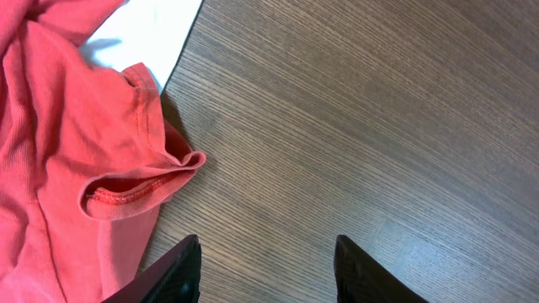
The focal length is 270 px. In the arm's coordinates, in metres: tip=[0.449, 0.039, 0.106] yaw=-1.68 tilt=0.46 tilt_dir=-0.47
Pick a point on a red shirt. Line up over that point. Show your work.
Red shirt: at (98, 160)
Where the gripper would land: (242, 191)
Gap right in the picture ≈ -0.096 m
Gap up in the picture ≈ 0.025 m
Picture right, in the arm's axes = (cos(yaw), sin(yaw)) = (cos(-1.68), sin(-1.68)) = (-0.109, -0.994)
Picture up, in the arm's axes = (-sin(yaw), cos(yaw)) = (0.994, -0.109)
Move = gap right * picture right + gap up * picture up = -0.096 * (-0.109, -0.994) + 0.025 * (0.994, -0.109) = (0.035, 0.093) m
Target = tip + move = (0.449, 0.039) + (0.035, 0.093) = (0.484, 0.132) m
Length of the move = sqrt(0.035^2 + 0.093^2) = 0.099 m
Lined up before moving (within 0.02 m)? 0.099 >= 0.02, so no
